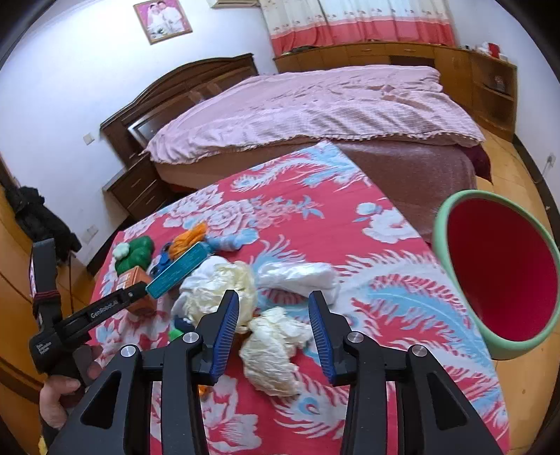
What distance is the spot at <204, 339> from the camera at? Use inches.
2.9 in.
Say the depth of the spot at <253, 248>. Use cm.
26.6 cm.
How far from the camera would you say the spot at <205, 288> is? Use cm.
14.5 cm.
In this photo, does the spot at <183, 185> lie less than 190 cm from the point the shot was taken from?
Yes.
